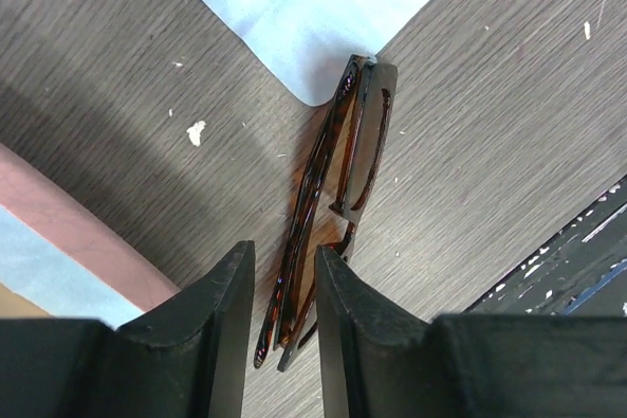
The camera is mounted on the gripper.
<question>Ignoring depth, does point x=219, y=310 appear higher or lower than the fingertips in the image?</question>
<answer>Point x=219, y=310 is lower in the image.</answer>
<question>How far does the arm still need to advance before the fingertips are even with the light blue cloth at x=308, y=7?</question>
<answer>About 0.075 metres, forward only.</answer>
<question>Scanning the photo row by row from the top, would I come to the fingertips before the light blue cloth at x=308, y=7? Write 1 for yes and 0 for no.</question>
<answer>0.</answer>
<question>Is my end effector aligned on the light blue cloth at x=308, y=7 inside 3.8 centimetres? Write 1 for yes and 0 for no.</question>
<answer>0</answer>
